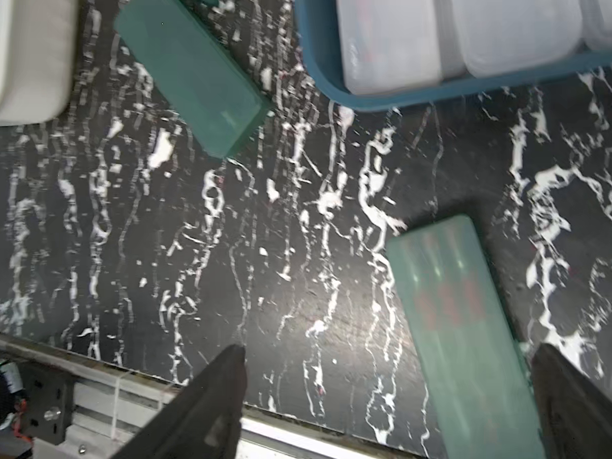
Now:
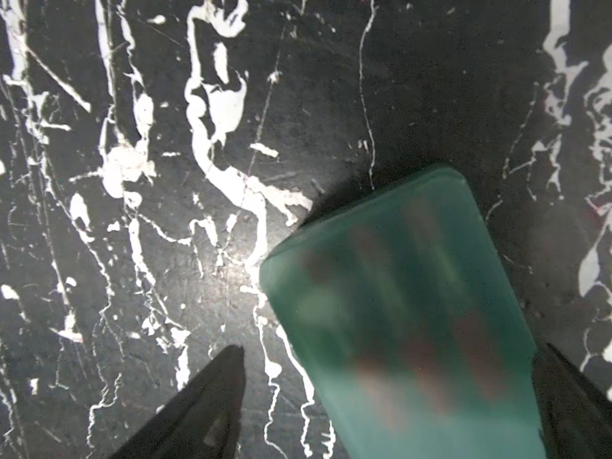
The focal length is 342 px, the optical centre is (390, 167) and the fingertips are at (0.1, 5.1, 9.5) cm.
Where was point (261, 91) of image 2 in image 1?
[392, 176]
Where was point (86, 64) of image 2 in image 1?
[323, 158]
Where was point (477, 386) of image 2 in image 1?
[470, 310]
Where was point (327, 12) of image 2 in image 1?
[423, 149]
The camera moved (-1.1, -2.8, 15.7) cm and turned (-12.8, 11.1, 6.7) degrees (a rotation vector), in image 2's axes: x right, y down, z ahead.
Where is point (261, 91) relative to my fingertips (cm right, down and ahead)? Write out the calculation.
In image 1: (392, 176)
Lens distortion: small
Without the rotation = (392, 176) rotated by (12.8, -11.1, -6.7) degrees = (321, 102)
Disparity in x = 321 - 261 = 60 px
Pixels from centre = 321 - 390 = -69 px
Depth = (focal length × move right - pixels from centre × move ahead) / disparity = (342 × (-1.1) - (-69) × 15.7) / 60 = (-376.2 - (-1083.3)) / 60 = 707.1 / 60 = 11.8 cm
Right of the camera ≈ -4.4 cm
Down from the camera ≈ -2.4 cm
From the fingertips = (right, down, depth) - fingertips = (-4.4, -2.4, 11.8) - (0.1, 5.1, 9.5) = (-4.5, -7.5, 2.3) cm
Between the fingers? no
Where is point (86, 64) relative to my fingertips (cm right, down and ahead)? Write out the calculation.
In image 1: (323, 158)
Lens distortion: small
Without the rotation = (323, 158) rotated by (12.8, -11.1, -6.7) degrees = (242, 90)
Disparity in x = 242 - 86 = 156 px
Pixels from centre = 242 - 390 = -148 px
Depth = (focal length × move right - pixels from centre × move ahead) / disparity = (342 × (-1.1) - (-148) × 15.7) / 156 = (-376.2 - (-2323.6)) / 156 = 1947.4 / 156 = 12.5 cm
Right of the camera ≈ -11.2 cm
Down from the camera ≈ -3.5 cm
From the fingertips = (right, down, depth) - fingertips = (-11.2, -3.5, 12.5) - (0.1, 5.1, 9.5) = (-11.3, -8.6, 3.0) cm
Between the fingers? no
